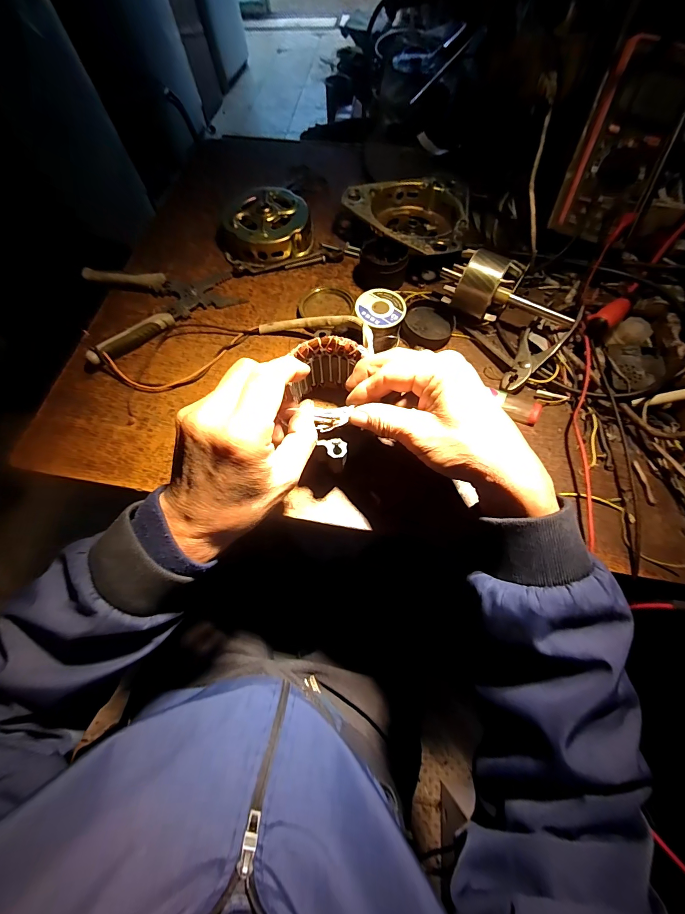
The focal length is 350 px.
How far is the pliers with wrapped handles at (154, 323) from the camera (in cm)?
42.4
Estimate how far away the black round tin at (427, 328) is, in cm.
39.8
